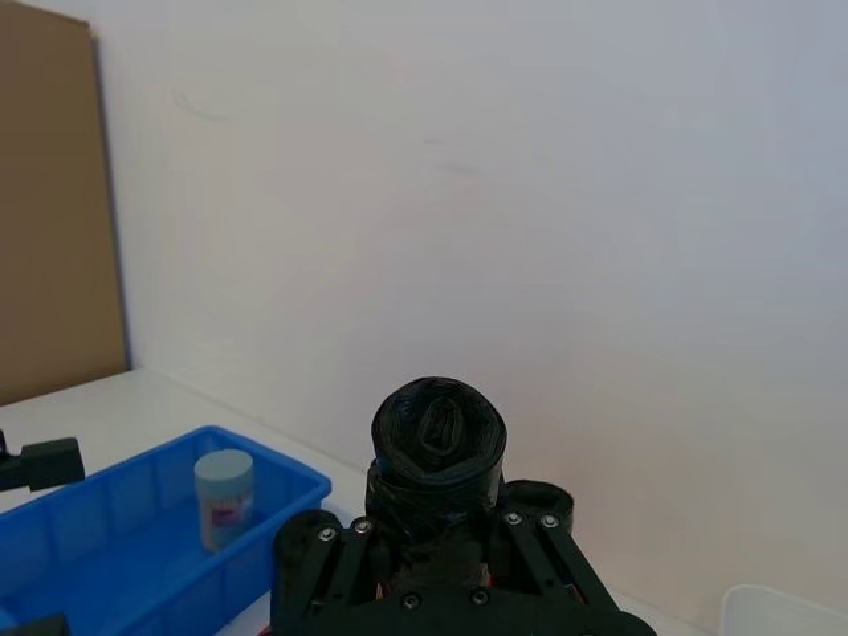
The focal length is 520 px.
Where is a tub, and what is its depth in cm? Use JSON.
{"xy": [223, 497], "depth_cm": 44.8}
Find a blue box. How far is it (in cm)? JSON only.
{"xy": [93, 537], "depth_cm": 45.7}
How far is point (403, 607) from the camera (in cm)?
10.7
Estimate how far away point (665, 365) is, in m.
0.401
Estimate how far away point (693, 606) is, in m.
0.431
